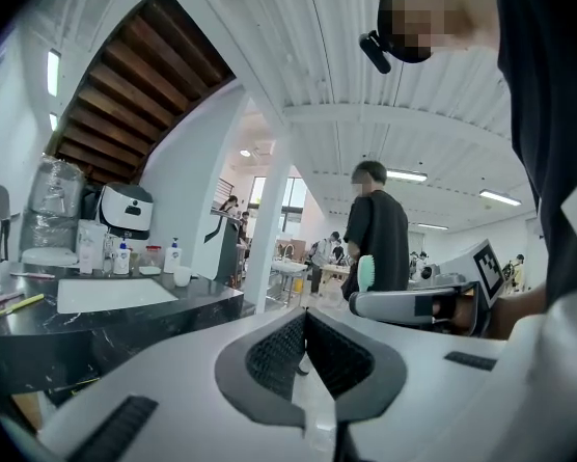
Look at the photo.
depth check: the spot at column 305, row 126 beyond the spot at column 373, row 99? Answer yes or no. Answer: Yes.
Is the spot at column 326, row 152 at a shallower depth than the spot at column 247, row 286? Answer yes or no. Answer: No.
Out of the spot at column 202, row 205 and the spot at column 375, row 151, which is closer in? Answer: The spot at column 202, row 205.
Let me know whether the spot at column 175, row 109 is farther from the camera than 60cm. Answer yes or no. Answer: Yes.
